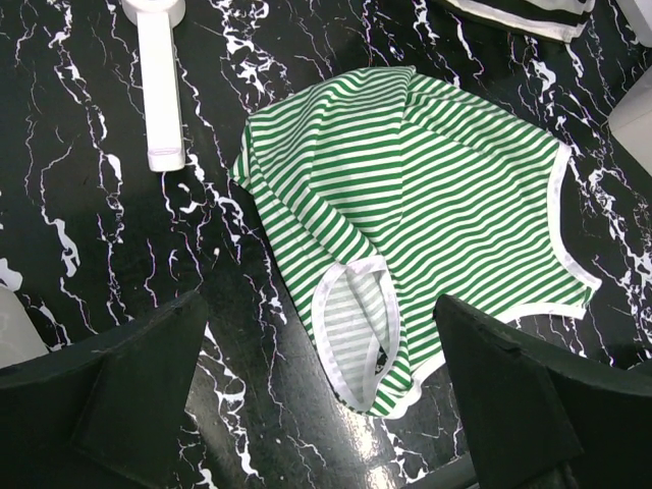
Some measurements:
In camera coordinates, the spot at pixel 485,147 has a depth of 38.5 centimetres.
The spot at pixel 523,287 appears at a camera distance of 40.8 centimetres.
From the lens, the spot at pixel 389,361 is about 34.9 centimetres away.
In this photo, of the spot at pixel 162,467 and the spot at pixel 323,289, the more distant one is the spot at pixel 323,289.
The distance separating the spot at pixel 362,331 and the spot at pixel 162,467 is roughly 27.7 centimetres.
From the viewpoint of this photo, the spot at pixel 364,314 is 37.6 centimetres away.
The camera is separated from the spot at pixel 362,331 by 37.3 centimetres.
